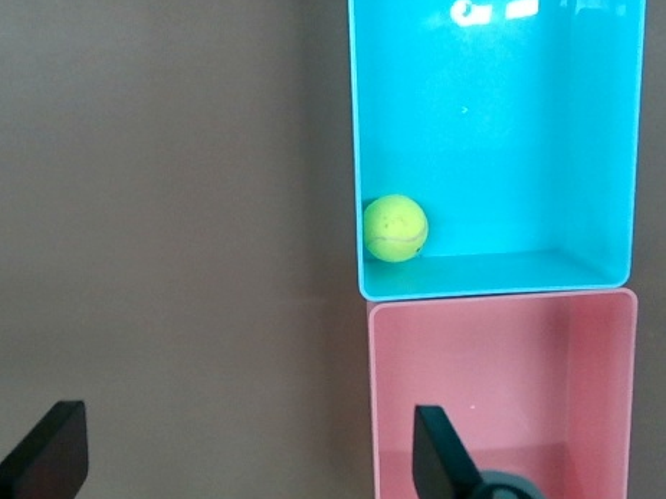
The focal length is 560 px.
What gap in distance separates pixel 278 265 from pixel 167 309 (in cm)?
13.0

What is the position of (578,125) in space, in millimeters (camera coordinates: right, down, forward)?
(243, -123, 561)

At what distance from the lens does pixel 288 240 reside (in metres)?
0.589

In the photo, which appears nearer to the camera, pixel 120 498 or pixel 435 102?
pixel 435 102

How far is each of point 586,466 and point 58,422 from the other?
62.3cm

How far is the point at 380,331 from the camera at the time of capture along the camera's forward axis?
61.6cm

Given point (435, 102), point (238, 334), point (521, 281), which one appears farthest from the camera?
point (238, 334)

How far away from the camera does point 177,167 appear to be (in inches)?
22.14

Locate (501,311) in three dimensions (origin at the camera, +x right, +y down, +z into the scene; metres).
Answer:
(0.180, 0.066, 0.619)

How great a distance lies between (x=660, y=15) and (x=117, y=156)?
56.5cm

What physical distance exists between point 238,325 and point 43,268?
0.715 feet

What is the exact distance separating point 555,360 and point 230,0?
1.687ft

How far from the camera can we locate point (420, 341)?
24.49 inches

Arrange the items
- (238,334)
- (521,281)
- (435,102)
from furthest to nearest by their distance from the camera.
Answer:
(238,334) > (435,102) > (521,281)

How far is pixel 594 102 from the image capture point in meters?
0.532

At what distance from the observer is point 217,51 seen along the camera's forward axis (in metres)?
0.538

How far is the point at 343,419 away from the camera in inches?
25.22

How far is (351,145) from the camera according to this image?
1.868 ft

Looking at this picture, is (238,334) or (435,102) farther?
(238,334)

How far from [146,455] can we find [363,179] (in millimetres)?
399

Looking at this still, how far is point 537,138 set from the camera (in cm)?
57.9

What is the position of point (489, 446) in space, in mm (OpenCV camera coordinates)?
(177, 223, 658)

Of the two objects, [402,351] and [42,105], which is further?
[402,351]
